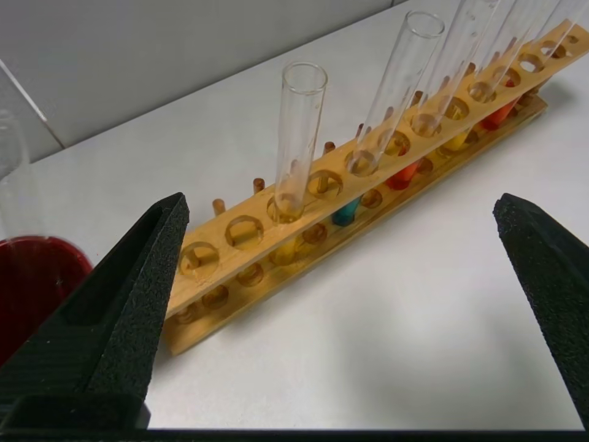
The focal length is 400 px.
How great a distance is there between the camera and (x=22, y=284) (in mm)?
250

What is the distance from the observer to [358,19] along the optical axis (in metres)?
0.461

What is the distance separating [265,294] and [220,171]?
0.124m

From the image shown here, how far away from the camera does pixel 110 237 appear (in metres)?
0.327

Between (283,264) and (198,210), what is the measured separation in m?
0.090

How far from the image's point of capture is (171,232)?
0.350ft

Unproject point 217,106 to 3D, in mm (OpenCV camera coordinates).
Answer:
(-75, -113, 391)

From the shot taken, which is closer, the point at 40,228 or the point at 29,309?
the point at 29,309

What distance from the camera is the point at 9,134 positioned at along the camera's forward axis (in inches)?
12.76

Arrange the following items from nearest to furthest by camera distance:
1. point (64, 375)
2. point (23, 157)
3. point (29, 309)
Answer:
point (64, 375), point (29, 309), point (23, 157)

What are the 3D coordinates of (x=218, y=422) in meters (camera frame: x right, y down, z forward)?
(-0.051, 0.134, 0.265)

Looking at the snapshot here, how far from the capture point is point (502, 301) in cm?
30.5

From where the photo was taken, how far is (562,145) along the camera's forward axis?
0.383m

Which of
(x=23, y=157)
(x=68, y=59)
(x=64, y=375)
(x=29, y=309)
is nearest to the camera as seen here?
(x=64, y=375)

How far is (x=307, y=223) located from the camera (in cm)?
24.0

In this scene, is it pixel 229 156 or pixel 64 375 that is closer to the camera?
pixel 64 375

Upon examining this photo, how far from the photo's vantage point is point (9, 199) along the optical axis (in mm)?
341

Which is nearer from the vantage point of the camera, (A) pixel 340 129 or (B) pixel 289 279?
(B) pixel 289 279

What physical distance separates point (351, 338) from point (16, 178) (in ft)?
1.034

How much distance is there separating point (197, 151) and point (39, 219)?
141mm

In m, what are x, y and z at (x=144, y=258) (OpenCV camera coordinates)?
(-0.033, 0.008, 0.089)

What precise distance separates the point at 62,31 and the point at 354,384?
32.8cm

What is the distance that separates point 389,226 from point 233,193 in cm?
13.8
